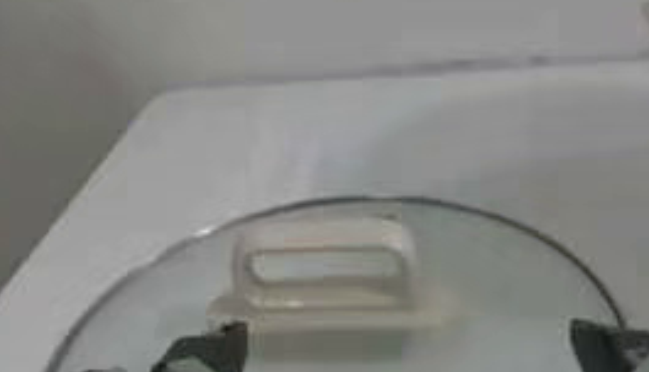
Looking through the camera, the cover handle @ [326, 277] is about 39.1 cm away.
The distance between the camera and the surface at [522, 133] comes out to 59.9 cm.
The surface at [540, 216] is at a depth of 49.6 cm.
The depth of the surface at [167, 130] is 68.6 cm.
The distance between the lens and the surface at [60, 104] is 79.7 cm.
